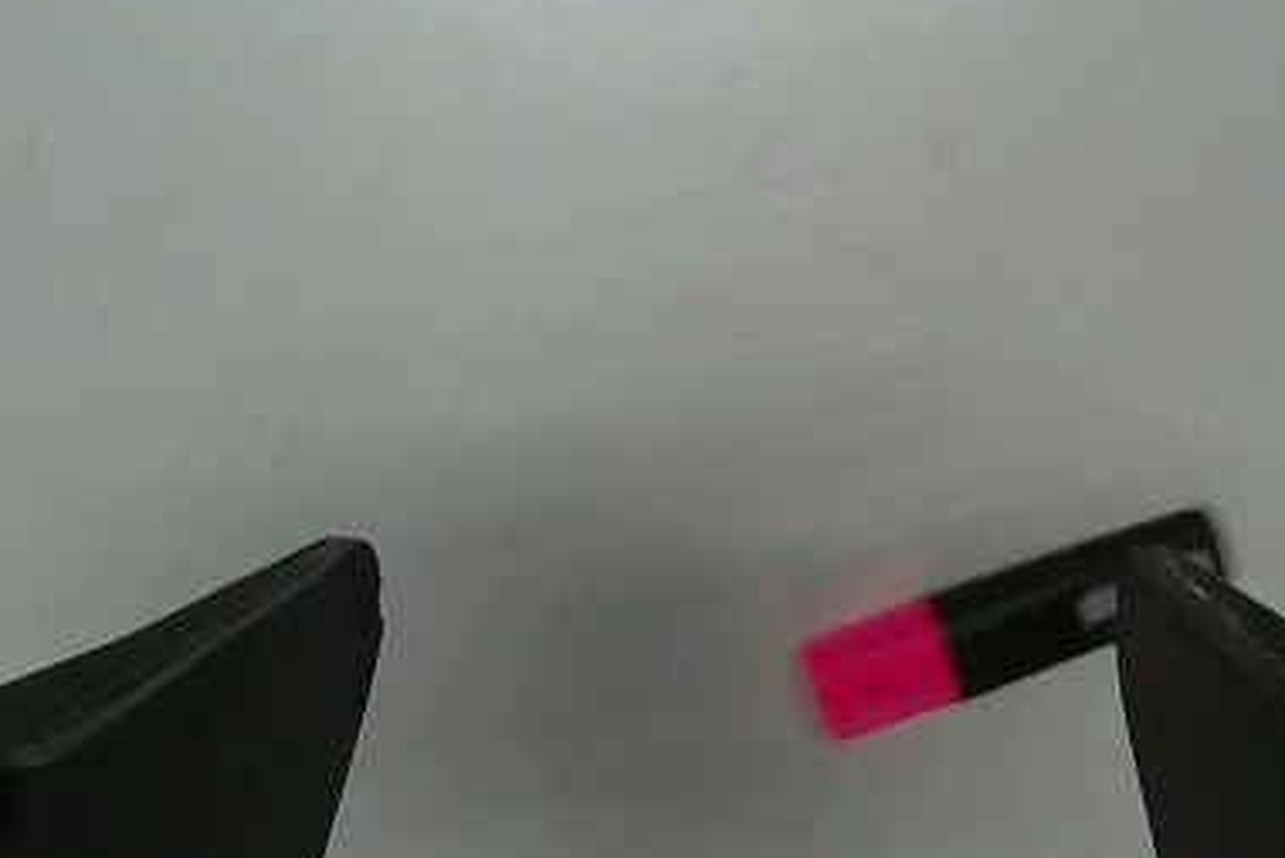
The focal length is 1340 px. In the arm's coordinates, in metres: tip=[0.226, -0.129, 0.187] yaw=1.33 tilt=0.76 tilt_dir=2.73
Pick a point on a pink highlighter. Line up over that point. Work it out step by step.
Pink highlighter: pixel (1001, 625)
Where the gripper would land: (660, 393)
Gap right in the picture: about 0.083 m
Gap up in the picture: about -0.058 m
Picture right, in the arm's axes = (cos(yaw), sin(yaw)) = (cos(1.33), sin(1.33)) = (0.238, 0.971)
Picture up, in the arm's axes = (-sin(yaw), cos(yaw)) = (-0.971, 0.238)
Move = gap right * picture right + gap up * picture up = 0.083 * (0.238, 0.971) + (-0.058) * (-0.971, 0.238) = (0.076, 0.067) m
Goal = tip + move = (0.226, -0.129) + (0.076, 0.067) = (0.302, -0.062) m
Length of the move = sqrt(0.076^2 + 0.067^2) = 0.101 m
Lined up already (within 0.02 m)? 0.101 >= 0.02, so no
